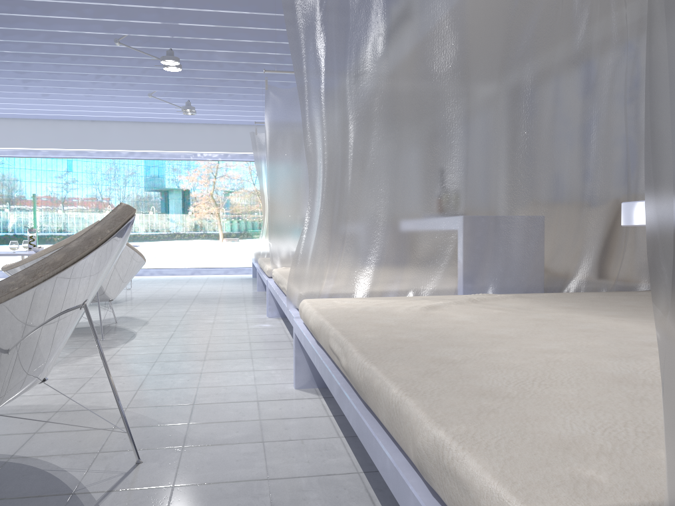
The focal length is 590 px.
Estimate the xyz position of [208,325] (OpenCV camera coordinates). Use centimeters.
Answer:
(-94, 53, 431)

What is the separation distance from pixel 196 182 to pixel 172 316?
6828 millimetres

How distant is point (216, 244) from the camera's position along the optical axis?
11342 millimetres

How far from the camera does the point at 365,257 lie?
2630 mm

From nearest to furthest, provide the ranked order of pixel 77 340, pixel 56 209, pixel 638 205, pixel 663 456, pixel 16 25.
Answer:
pixel 663 456 → pixel 638 205 → pixel 77 340 → pixel 16 25 → pixel 56 209

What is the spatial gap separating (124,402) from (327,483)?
113 centimetres

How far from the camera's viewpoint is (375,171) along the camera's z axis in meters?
2.63

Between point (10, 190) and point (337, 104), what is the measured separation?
10.0 metres

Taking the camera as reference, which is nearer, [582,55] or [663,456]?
[663,456]

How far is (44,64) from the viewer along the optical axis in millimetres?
6449

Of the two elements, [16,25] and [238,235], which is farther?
[238,235]

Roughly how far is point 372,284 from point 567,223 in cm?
101

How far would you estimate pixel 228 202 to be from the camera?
37.2 ft

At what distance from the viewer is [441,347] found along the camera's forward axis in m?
1.36

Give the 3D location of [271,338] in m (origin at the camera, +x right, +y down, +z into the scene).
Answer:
(-0.42, 0.55, 3.78)

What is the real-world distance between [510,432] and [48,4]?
209 inches

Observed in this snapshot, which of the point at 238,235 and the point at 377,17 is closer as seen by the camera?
the point at 377,17

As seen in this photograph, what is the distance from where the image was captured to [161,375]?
9.19 ft

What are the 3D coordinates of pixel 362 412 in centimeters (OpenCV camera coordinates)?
(5, 33, 121)

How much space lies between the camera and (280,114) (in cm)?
472

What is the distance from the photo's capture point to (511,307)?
2093 millimetres

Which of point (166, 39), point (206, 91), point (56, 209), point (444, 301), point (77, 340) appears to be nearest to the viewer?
point (444, 301)

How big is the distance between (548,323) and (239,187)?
10.1m
